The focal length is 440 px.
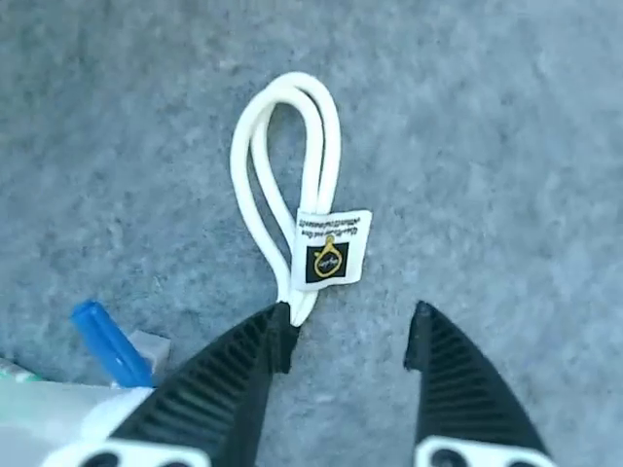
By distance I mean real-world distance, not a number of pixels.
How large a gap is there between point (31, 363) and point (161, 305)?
7.3cm

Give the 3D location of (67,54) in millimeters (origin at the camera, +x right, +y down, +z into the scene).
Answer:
(-97, -68, 166)

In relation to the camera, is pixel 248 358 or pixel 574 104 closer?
pixel 248 358

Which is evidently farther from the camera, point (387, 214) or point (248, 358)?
point (387, 214)

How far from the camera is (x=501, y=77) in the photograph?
0.475 feet

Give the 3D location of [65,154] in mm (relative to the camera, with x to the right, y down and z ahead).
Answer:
(-102, -32, 174)

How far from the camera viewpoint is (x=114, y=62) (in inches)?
6.46

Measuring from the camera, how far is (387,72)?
0.150 m

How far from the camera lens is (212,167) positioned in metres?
0.166

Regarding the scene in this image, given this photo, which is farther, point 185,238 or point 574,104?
point 185,238

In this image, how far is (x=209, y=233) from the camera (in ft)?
0.562

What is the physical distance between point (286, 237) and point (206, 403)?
8.4cm

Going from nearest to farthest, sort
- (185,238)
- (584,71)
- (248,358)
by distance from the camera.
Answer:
1. (248,358)
2. (584,71)
3. (185,238)

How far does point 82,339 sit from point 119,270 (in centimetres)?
3.8

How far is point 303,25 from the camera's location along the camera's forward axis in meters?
0.151

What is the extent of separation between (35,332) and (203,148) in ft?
0.378

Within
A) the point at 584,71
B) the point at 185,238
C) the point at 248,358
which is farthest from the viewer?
the point at 185,238

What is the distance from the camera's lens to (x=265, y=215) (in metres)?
0.166

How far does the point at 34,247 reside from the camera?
18.5cm

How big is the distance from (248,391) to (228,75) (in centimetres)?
11.3

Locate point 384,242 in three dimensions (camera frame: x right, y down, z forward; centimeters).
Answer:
(2.2, 0.3, 16.1)

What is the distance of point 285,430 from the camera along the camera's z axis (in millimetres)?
184

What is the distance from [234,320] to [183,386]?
0.282 ft
